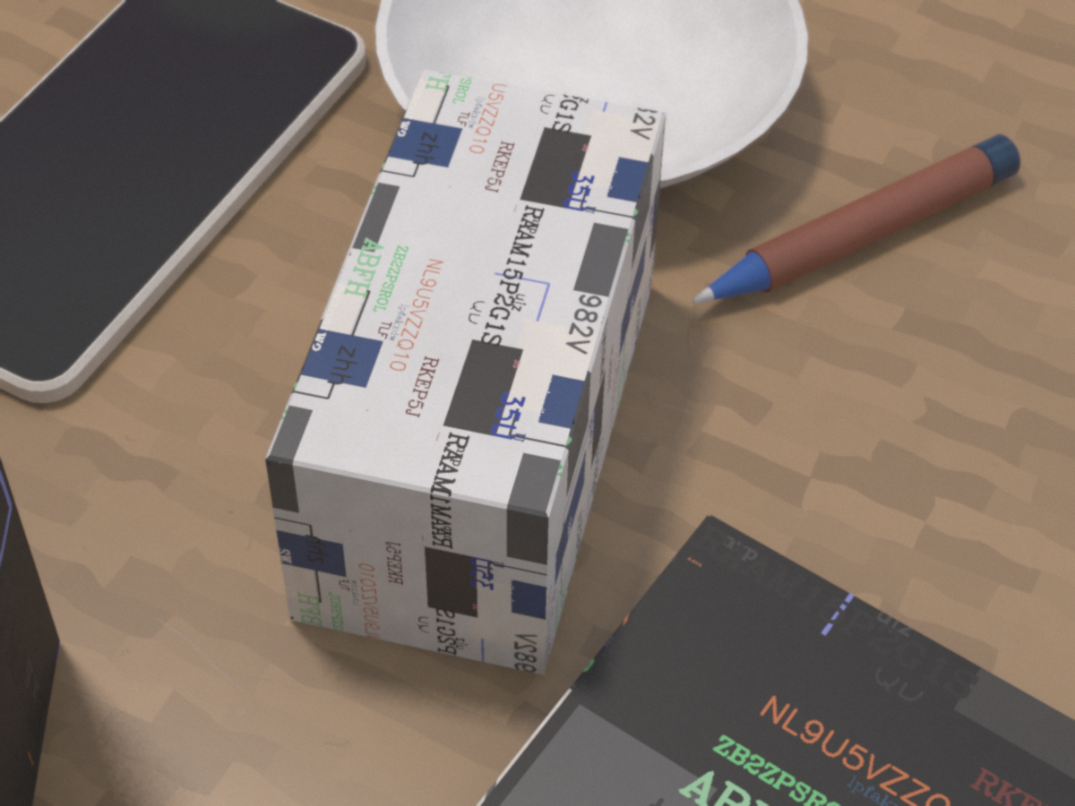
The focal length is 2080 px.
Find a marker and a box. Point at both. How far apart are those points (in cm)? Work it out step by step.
Marker: at (868, 218), depth ≈ 57.4 cm
Box: at (469, 372), depth ≈ 46.8 cm
Difference in the image plane ≈ 11.5 cm
Depth difference = 57.4 − 46.8 = 10.6 cm
Straight-line distance = √(difference in the image plane² + depth difference²) = √(11.5² + 10.6²) = 15.6 cm
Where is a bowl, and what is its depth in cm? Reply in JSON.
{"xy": [617, 59], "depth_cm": 62.3}
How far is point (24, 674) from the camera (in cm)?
46.5
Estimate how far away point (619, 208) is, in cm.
49.9
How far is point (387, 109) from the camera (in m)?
0.614
